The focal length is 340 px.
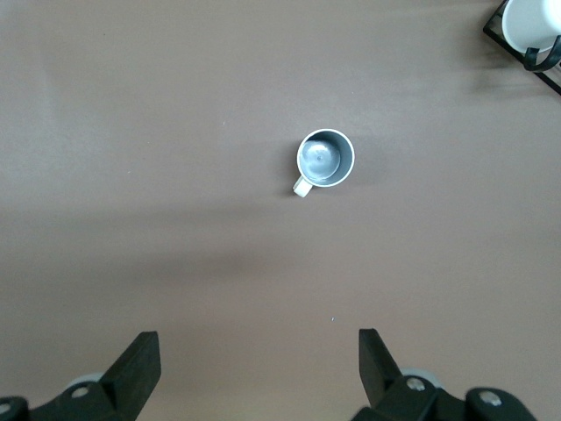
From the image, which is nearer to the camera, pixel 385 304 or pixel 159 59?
pixel 159 59

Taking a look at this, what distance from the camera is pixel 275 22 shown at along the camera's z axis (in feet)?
1.836

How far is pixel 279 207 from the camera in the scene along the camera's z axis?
0.605 metres

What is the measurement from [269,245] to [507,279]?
44.0cm

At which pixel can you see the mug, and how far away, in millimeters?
(535, 22), 472 millimeters

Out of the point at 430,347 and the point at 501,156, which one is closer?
the point at 501,156

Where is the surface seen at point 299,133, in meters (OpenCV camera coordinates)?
(0.029, -0.135, 0.586)

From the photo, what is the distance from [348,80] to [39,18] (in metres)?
0.528

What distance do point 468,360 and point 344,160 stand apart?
452 millimetres

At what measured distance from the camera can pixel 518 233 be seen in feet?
1.983

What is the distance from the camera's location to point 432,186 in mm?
595

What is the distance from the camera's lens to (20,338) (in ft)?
2.123

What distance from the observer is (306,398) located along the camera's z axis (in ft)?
2.159

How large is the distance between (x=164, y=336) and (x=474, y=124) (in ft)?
2.231

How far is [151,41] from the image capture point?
22.33 inches

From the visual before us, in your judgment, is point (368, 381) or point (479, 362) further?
point (479, 362)

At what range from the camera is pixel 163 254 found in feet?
2.035

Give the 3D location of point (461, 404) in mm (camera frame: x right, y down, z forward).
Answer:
(54, 58, 101)
